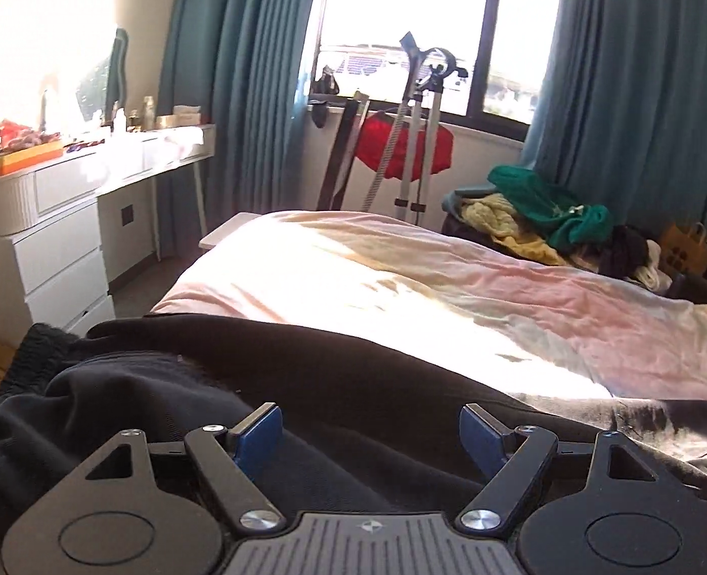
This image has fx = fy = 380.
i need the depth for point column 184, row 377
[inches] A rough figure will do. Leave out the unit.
10
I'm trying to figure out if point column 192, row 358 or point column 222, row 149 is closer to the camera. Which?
point column 192, row 358
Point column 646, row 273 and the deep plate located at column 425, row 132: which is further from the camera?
not in view
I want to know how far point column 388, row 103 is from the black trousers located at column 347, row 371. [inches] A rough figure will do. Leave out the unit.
69
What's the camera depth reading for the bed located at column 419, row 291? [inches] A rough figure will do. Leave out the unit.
22
